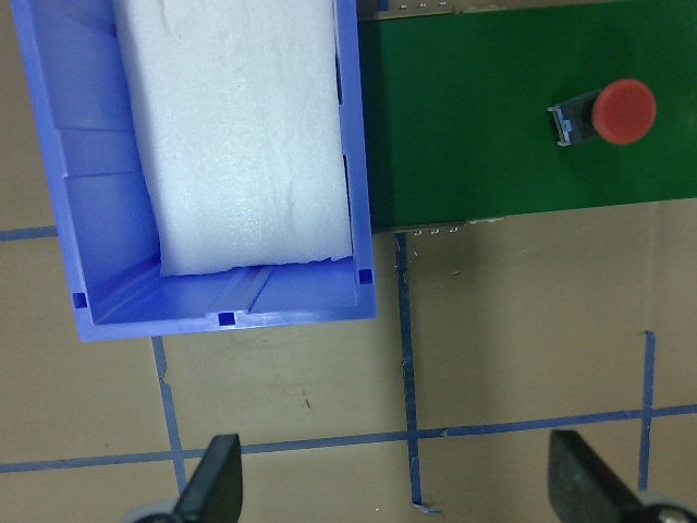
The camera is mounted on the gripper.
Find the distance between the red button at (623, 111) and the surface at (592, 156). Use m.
Approx. 0.053 metres
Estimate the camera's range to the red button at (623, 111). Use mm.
Approx. 337 millimetres
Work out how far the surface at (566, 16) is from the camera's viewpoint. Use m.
Approx. 0.365 metres
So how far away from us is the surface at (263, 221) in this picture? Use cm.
Approx. 42.9 centimetres
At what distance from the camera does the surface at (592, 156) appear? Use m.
Approx. 0.386 metres
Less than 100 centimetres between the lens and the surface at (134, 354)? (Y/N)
Y
